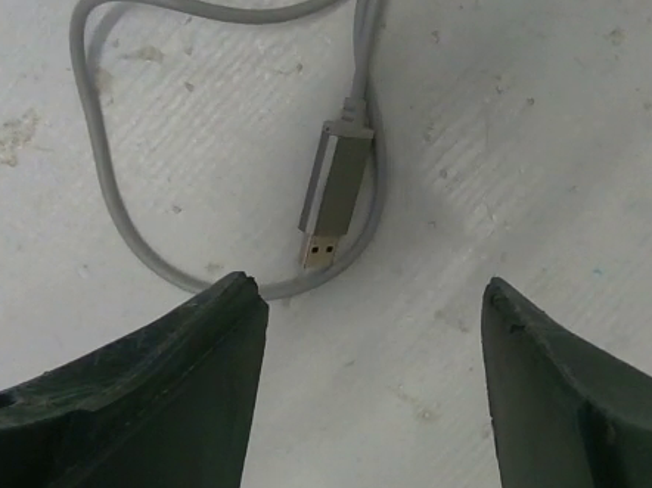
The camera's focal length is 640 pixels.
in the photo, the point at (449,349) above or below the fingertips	below
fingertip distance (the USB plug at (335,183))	0.059 m
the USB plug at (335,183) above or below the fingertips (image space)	above
